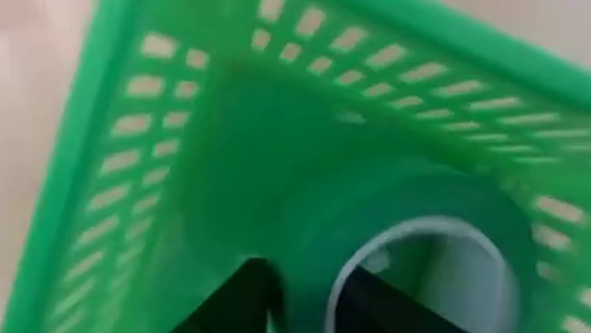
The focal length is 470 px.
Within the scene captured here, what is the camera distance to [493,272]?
111mm

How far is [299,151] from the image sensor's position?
12.1cm

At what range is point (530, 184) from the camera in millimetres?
121

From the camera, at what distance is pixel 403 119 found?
118 mm

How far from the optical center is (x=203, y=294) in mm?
129

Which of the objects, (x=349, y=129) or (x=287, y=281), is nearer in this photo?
(x=287, y=281)

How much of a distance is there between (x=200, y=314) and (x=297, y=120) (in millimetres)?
60

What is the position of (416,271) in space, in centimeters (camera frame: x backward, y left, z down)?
(-11.8, -3.0, 2.6)

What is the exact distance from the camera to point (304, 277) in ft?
0.313

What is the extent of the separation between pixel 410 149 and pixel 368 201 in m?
0.025

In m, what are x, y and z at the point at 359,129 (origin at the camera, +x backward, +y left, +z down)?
(-0.121, -0.016, -0.009)

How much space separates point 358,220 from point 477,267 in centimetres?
3.4

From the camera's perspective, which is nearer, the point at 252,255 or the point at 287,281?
the point at 287,281

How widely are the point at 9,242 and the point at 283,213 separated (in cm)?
7.7

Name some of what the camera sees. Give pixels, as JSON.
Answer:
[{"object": "green ring-shaped tape roll", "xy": [422, 283]}]

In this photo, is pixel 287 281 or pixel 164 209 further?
pixel 164 209

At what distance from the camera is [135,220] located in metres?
0.120

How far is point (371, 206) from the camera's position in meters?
0.102
